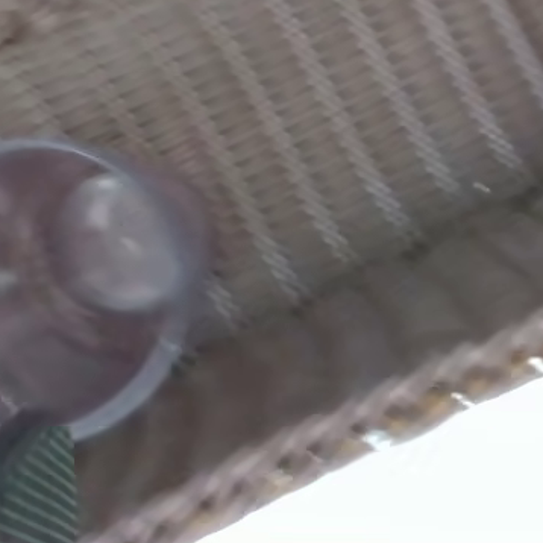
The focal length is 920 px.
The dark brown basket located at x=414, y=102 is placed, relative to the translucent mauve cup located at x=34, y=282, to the right in this shot.
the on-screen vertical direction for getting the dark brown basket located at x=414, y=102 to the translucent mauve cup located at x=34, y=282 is down
